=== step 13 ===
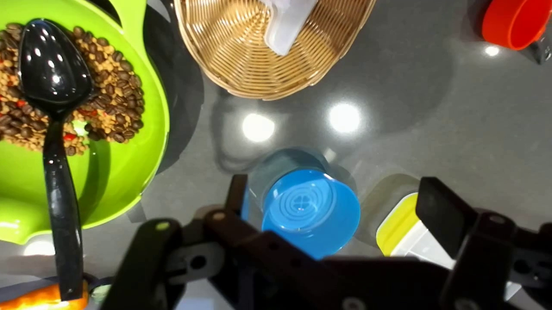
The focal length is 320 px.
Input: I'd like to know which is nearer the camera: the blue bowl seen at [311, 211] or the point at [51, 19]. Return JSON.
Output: {"result": "point at [51, 19]"}
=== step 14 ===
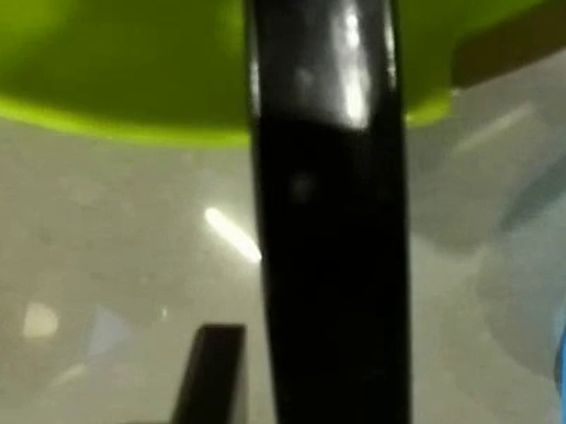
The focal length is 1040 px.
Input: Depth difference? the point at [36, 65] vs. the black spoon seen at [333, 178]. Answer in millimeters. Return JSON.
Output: {"result_mm": 22}
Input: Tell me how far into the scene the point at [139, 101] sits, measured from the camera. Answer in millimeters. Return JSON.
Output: {"result_mm": 150}
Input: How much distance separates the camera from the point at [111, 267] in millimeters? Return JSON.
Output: {"result_mm": 298}
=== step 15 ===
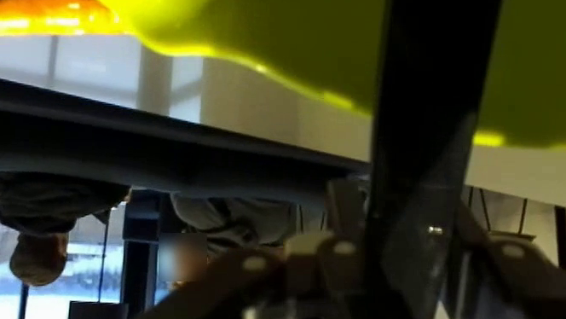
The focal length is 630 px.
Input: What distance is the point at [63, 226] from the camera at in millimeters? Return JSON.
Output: {"result_mm": 2071}
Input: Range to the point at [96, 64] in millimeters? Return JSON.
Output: {"result_mm": 496}
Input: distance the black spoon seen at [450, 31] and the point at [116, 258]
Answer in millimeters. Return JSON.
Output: {"result_mm": 6674}
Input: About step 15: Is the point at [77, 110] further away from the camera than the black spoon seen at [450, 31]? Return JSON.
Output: {"result": true}
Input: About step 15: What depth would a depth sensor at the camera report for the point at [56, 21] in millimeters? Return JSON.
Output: {"result_mm": 294}
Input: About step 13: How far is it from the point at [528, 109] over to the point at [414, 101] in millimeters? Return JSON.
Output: {"result_mm": 178}
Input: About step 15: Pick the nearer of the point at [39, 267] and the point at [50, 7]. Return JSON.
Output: {"result": "point at [50, 7]"}
